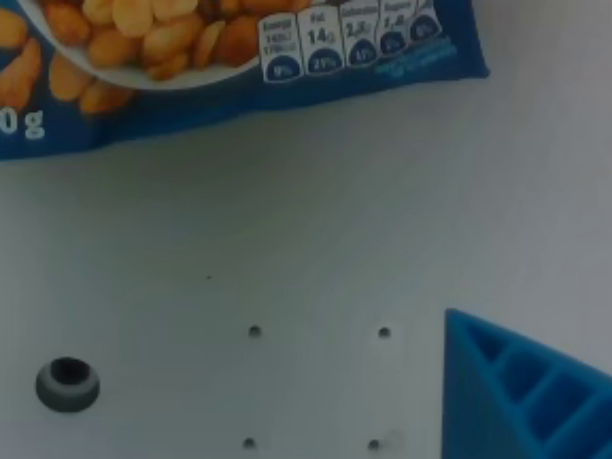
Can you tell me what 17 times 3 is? 51
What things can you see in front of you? A blue nut packet, a blue plastic piece, a small grey ring-like object and a pale surface with holes
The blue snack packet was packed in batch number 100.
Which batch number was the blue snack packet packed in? 100
Please tell me the depth of the grey metal table near [596, 190] as seen from the camera. [centimeters] As far as I can tell, the grey metal table near [596, 190] is 35.4 cm from the camera.
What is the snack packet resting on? The pale grey surface
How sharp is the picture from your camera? Somewhat blurry
Need to know how much deeper pixel [355, 377] is than pixel [421, 1]. [centimeters] The depth offset of pixel [355, 377] relative to pixel [421, 1] is 6.1 cm.
